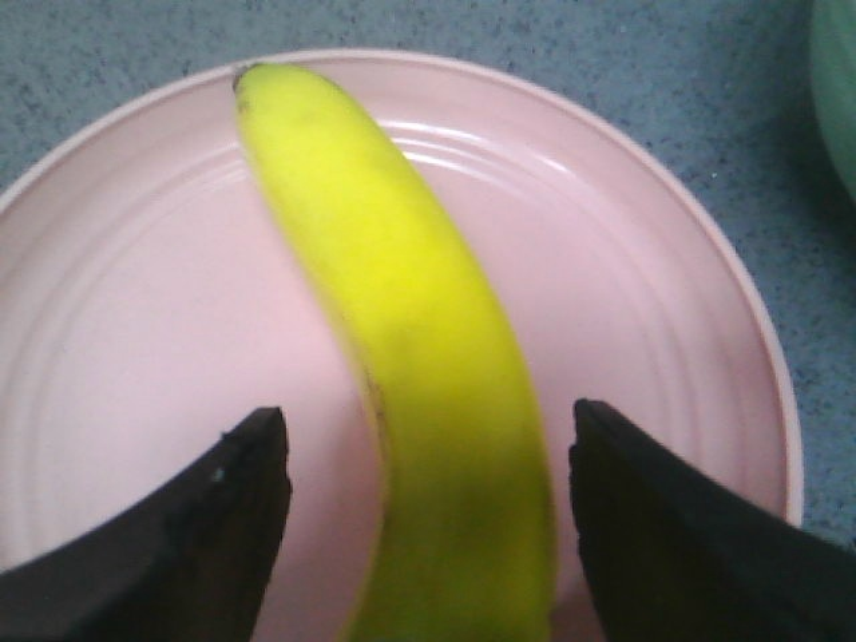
Pushing the pink plate at x=644, y=268 leftward: does that bring it nearer the image centre?
yes
Is the pink plate at x=644, y=268's pixel x-coordinate greater than half the image width?
yes
